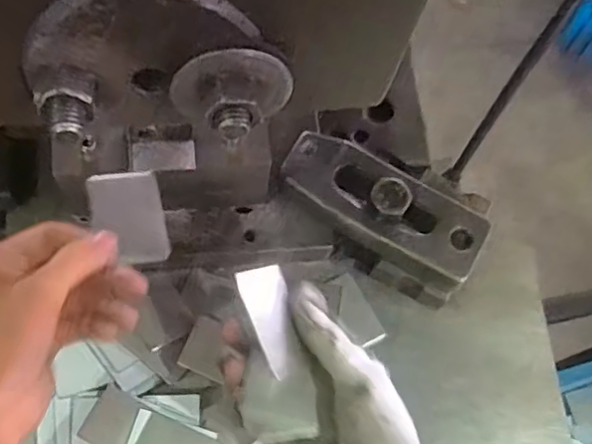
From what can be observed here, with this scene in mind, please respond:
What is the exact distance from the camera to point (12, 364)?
9.51 inches

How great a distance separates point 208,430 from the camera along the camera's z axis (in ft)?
1.090

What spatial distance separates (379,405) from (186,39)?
0.176m

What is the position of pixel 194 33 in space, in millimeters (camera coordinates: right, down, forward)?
(-30, -52, 184)

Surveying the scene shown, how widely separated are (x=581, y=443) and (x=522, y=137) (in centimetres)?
101.6

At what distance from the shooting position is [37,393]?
10.10 inches

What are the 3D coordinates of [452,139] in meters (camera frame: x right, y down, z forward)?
(0.344, -0.171, 1.448)

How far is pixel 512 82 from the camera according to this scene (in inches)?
20.08

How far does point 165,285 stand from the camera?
1.235 feet

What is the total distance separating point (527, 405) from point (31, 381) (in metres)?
0.298

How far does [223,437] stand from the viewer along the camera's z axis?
33.2 centimetres

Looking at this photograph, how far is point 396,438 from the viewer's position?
264mm

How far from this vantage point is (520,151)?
1500 mm

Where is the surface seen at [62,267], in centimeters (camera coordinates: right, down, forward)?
(-10.9, 2.1, 27.3)

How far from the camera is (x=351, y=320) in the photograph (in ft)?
1.264

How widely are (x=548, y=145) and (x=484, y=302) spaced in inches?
46.41

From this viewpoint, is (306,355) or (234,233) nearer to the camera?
(306,355)

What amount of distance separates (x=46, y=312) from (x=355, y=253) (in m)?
0.216
